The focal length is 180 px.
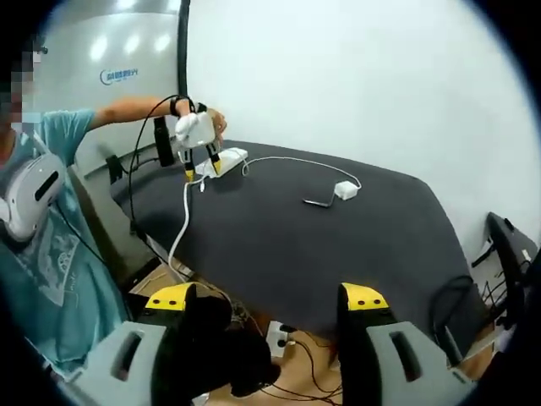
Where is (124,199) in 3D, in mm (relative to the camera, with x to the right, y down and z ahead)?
(-462, -10, 431)

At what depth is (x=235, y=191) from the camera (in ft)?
1.520

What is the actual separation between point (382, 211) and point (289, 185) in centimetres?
26.2

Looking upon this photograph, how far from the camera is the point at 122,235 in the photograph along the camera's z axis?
831 millimetres

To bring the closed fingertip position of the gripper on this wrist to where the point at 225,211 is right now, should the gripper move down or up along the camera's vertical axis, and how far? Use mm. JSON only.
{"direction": "up", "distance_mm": 36}

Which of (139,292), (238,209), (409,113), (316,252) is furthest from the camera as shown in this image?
(139,292)

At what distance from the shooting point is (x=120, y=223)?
2.677 feet

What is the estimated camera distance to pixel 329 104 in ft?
2.096

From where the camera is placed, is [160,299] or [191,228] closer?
[160,299]

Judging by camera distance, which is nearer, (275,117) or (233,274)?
(233,274)

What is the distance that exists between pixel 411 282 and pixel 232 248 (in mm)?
320

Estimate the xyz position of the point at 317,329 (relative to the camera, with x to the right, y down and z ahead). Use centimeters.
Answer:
(5.9, 15.7, 17.4)

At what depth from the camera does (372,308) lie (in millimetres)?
71

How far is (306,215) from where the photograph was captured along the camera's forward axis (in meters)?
0.376

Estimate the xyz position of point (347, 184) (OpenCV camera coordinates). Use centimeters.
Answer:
(20.3, -4.6, 43.8)

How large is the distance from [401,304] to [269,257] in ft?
0.755

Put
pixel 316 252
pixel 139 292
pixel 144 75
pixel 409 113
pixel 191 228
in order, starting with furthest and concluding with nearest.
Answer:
pixel 139 292 > pixel 144 75 > pixel 409 113 > pixel 191 228 > pixel 316 252

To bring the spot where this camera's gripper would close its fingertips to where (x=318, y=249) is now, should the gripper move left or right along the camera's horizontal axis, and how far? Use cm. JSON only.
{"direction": "right", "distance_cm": 7.2}

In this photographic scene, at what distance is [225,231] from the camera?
331mm

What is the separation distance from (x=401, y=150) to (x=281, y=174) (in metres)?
0.533

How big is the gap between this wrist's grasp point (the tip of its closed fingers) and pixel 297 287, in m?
0.125

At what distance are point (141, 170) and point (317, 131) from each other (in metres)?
0.803

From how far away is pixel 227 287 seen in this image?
230 mm

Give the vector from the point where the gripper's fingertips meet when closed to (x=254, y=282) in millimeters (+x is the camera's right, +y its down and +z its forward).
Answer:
(-33, 59, 112)

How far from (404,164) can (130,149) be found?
138.1 centimetres

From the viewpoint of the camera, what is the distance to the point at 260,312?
19.8cm

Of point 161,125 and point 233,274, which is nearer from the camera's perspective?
point 233,274
